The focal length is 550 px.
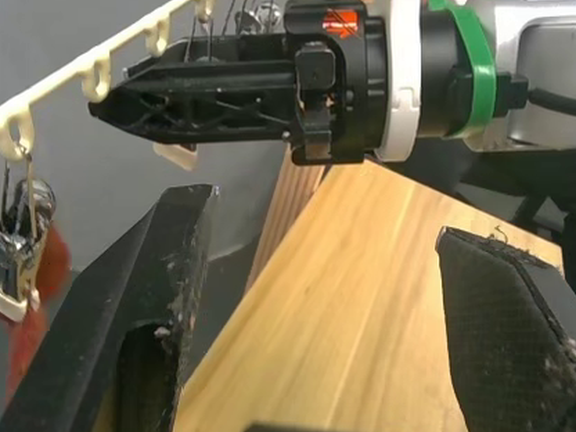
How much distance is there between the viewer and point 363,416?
1.333ft

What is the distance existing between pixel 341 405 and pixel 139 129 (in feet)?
0.969

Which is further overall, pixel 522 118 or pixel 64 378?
pixel 522 118

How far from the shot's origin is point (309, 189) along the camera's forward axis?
584mm

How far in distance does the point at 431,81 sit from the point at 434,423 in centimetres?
29.9

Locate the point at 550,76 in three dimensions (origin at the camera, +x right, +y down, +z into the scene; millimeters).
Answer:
(97, -51, 198)

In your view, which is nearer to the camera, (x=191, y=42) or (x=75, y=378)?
(x=75, y=378)

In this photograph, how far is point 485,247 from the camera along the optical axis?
0.300 ft

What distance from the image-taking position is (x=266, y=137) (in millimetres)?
204

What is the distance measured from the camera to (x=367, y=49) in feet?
0.603

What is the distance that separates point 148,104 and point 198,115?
17mm

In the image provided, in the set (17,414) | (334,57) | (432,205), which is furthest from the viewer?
(432,205)

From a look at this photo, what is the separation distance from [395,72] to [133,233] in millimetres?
130

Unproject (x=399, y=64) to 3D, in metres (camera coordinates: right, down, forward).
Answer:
(0.038, -0.051, 0.183)

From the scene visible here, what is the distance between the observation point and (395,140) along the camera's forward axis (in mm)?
194

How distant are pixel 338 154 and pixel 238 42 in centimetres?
5.4

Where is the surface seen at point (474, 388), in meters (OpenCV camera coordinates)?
(0.029, 0.027, 0.086)

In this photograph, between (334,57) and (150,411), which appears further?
(334,57)

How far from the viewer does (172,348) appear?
0.217ft

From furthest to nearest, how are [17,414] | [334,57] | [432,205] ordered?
[432,205], [334,57], [17,414]

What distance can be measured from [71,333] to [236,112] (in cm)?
13.3

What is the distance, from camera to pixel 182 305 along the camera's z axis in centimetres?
6.8

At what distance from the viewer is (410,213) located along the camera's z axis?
0.621 meters
